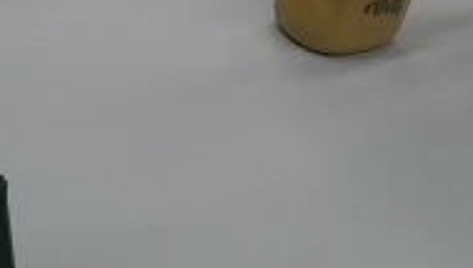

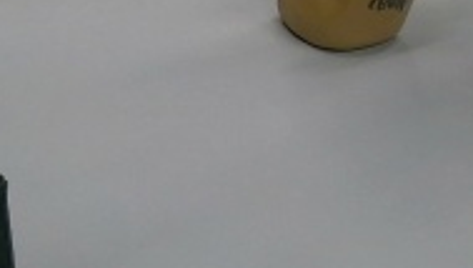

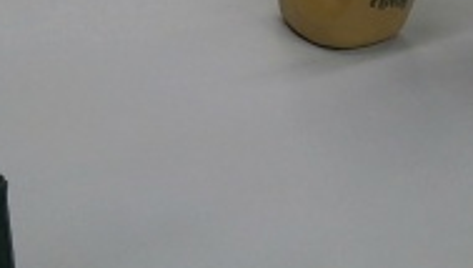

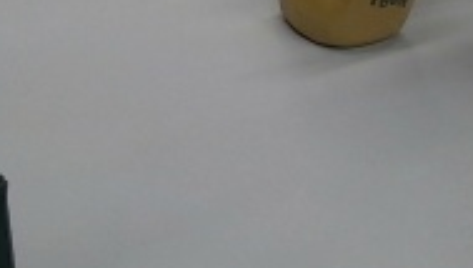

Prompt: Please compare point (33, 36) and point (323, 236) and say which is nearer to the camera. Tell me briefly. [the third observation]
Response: Point (323, 236), by the look of it.

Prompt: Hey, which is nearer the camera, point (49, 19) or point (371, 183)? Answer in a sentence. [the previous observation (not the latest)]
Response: Point (371, 183) is in front.

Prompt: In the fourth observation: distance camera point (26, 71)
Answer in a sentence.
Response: Its depth is about 27.9 cm.

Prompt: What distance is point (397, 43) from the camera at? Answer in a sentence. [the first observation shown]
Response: It's 37.5 cm away.

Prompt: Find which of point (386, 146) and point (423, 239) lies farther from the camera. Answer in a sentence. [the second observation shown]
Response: My answer is point (386, 146).

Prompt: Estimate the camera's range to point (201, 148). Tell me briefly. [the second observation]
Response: Looks like 24.9 cm.

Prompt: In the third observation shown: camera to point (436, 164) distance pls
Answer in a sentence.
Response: I'd estimate 26.3 cm.

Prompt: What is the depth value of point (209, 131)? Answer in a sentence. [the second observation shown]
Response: The camera is 26.0 cm from point (209, 131).

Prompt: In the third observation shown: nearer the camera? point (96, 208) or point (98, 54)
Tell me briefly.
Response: point (96, 208)

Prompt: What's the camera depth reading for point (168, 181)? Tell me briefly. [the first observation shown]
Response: About 23.1 cm from the camera.

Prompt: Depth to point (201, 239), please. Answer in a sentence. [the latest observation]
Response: That's 20.3 cm.

